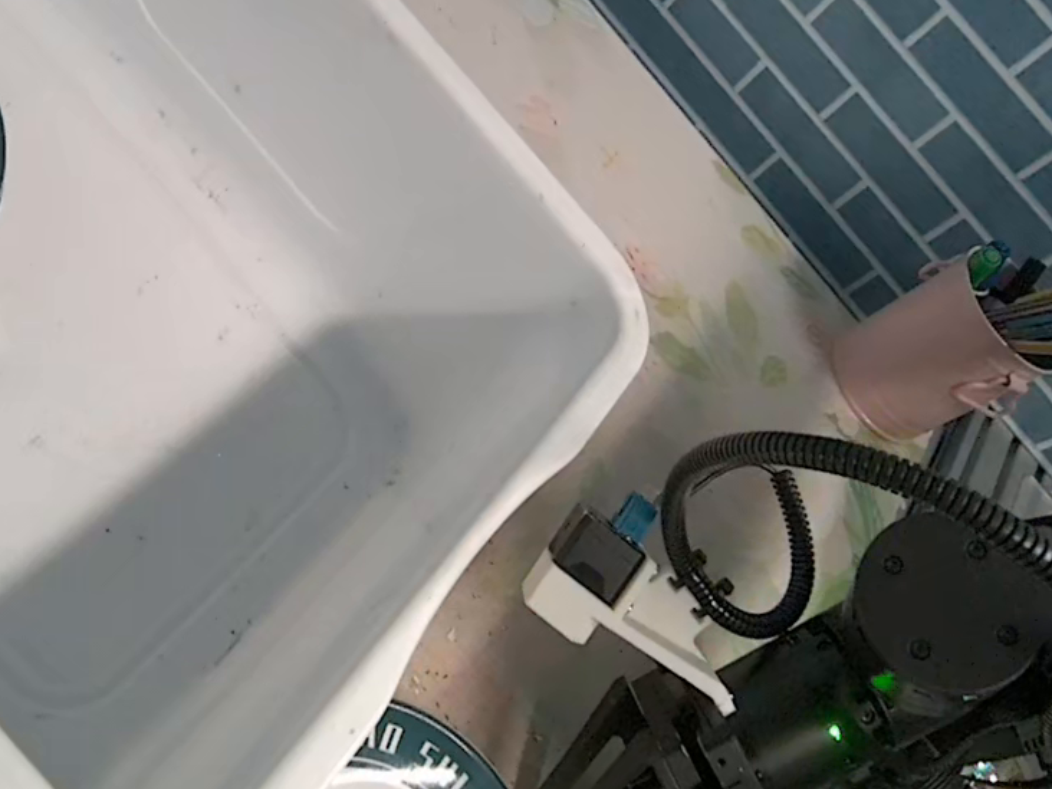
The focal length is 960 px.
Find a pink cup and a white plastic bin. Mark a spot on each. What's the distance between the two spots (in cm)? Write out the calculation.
Pink cup: pixel (921, 361), depth ~ 67.6 cm
White plastic bin: pixel (98, 512), depth ~ 40.9 cm
Offset in the image plane ~ 49.0 cm
Depth offset = 67.6 - 40.9 = 26.7 cm
Total distance = sqrt(offset in the image plane**2 + depth offset**2) = sqrt(49.0**2 + 26.7**2) = 55.8 cm
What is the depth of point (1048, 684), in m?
0.320
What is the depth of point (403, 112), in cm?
43.6
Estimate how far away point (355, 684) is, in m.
0.279
